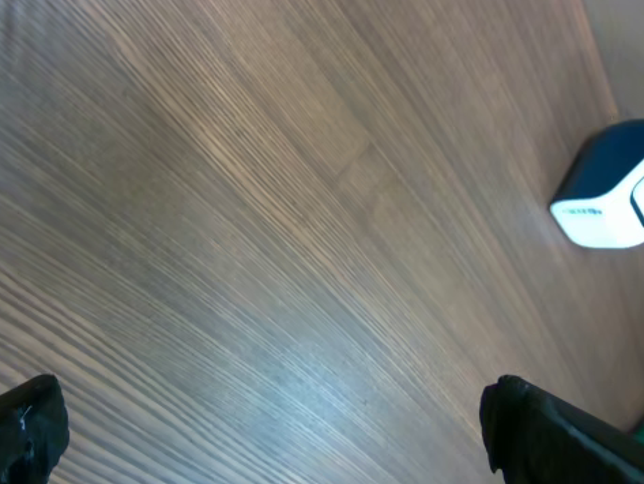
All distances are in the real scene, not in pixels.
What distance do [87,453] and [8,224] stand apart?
0.145m

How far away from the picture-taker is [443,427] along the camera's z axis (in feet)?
1.454

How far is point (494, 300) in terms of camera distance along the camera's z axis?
0.457m

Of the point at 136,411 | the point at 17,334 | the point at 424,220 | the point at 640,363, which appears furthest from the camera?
the point at 640,363

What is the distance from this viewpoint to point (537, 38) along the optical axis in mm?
428

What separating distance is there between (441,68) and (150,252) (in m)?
0.271

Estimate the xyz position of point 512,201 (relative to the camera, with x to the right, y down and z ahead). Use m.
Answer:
(0.184, -0.040, 0.447)

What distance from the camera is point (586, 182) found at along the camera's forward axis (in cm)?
45.8

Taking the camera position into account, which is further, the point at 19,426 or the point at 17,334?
the point at 17,334

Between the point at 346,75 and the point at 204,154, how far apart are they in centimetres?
12.1

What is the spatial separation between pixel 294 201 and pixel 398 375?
191 mm

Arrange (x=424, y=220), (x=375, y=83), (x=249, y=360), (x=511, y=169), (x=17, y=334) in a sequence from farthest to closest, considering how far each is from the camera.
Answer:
(x=511, y=169) → (x=424, y=220) → (x=375, y=83) → (x=249, y=360) → (x=17, y=334)

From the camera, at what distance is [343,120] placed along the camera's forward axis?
322 mm

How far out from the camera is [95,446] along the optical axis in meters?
0.257

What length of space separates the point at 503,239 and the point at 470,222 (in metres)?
0.053

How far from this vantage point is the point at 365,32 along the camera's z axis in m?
0.321

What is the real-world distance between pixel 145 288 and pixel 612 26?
503 millimetres

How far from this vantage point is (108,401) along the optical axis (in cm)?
25.7

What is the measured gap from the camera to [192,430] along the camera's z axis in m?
0.292

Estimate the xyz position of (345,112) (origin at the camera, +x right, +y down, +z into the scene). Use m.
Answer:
(0.016, -0.093, 0.321)

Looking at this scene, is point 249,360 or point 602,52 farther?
point 602,52

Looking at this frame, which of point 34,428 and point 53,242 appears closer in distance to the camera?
point 34,428

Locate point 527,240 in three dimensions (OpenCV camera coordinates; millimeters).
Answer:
(208, -1, 471)
